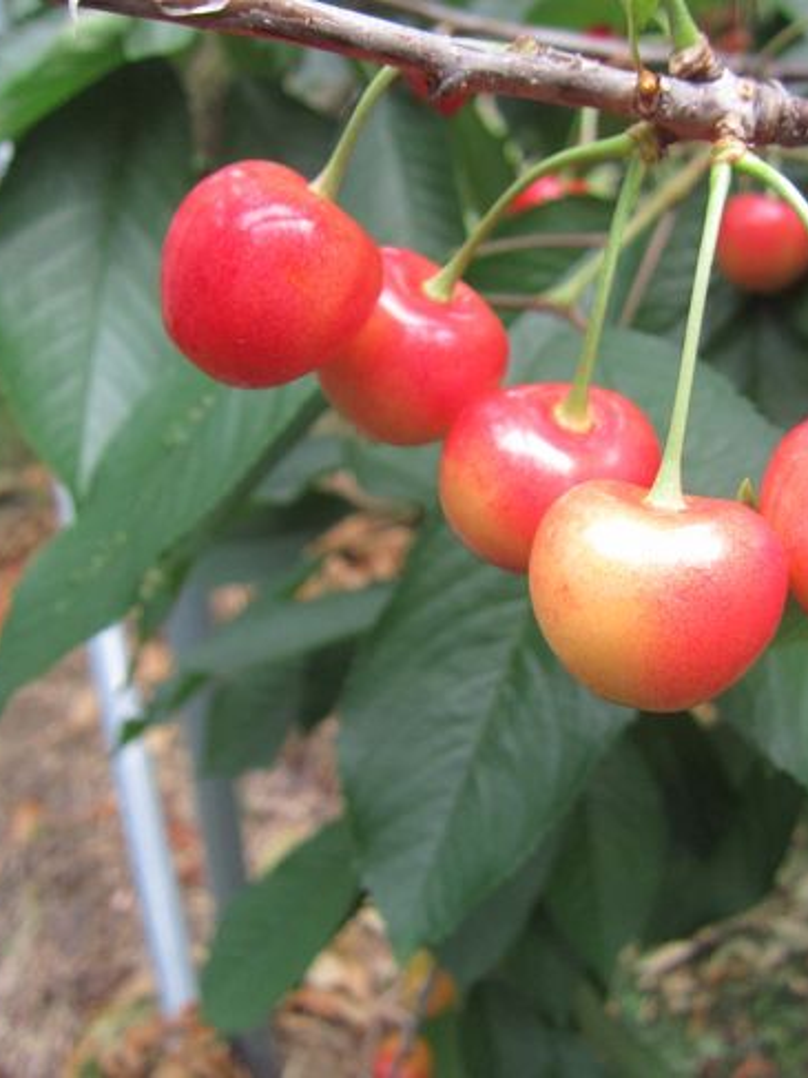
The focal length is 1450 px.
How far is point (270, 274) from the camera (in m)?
0.152
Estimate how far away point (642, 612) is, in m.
0.134
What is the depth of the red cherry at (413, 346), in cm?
16.4
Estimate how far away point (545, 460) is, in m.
0.153
